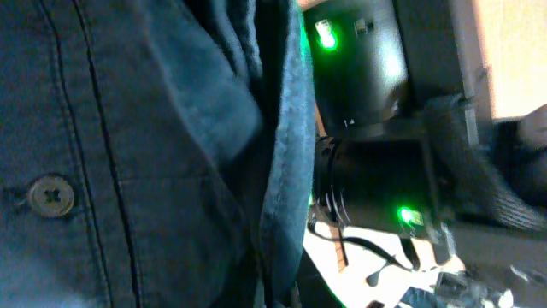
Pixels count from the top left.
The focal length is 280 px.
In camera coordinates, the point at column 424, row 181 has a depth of 110 millimeters.
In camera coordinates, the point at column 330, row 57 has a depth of 106 millimeters.
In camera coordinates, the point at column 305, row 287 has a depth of 64 millimeters.
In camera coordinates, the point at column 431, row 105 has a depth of 99 millimeters.
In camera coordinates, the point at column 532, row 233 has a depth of 80 millimeters.
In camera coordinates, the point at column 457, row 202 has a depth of 98 millimeters.
